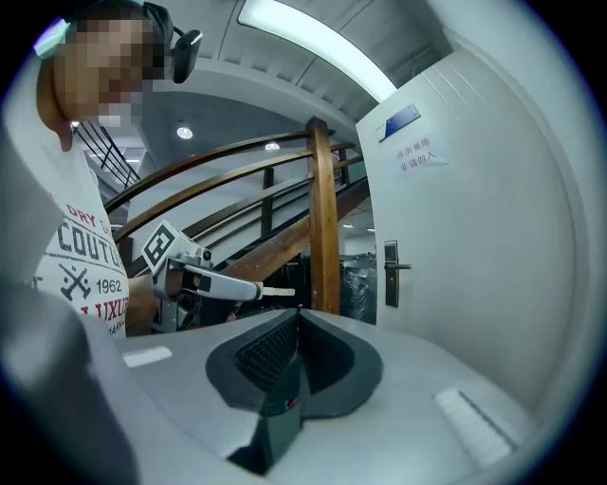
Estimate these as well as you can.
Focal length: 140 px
How far is the point at (175, 312) from where the picture was taken?
The point at (175, 312) sits about 14.5 centimeters away.
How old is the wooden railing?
I can't tell the railing's age from the photo.
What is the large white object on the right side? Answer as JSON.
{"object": "door"}
Work out which of the point at (337, 277) and the lock plate at pixel (392, 274) is closer to the camera.
The nearer one is the lock plate at pixel (392, 274).
Kindly provide the distance between the point at (175, 312) and the lock plate at pixel (392, 274).
Best guess: 81.5 centimeters.
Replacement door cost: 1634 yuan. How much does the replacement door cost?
The replacement door costs 1634 yuan.
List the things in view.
In view are a person in a printed white T-shirt and headset, a hand-held gripper with a square marker, a wooden stair railing, a white door with signs and a handle, ceiling lights, and a grey and black device in the foreground.
